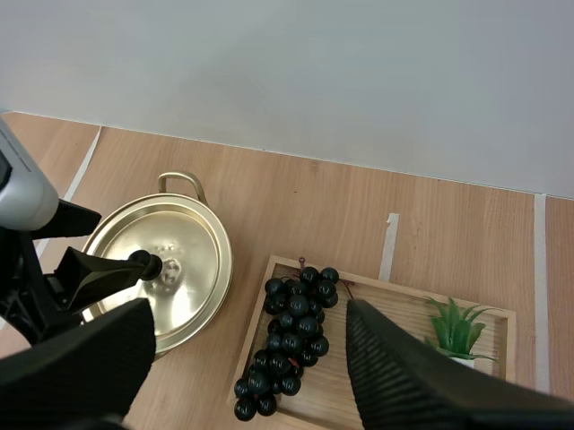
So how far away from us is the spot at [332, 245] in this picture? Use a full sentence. The spot at [332, 245] is at a depth of 424 mm.
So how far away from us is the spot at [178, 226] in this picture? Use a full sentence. The spot at [178, 226] is at a depth of 378 mm.
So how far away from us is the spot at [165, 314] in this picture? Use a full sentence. The spot at [165, 314] is at a depth of 340 mm.
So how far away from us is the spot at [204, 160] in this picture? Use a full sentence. The spot at [204, 160] is at a depth of 494 mm.
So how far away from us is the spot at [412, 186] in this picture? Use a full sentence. The spot at [412, 186] is at a depth of 440 mm.
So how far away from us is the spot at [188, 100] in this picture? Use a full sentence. The spot at [188, 100] is at a depth of 424 mm.
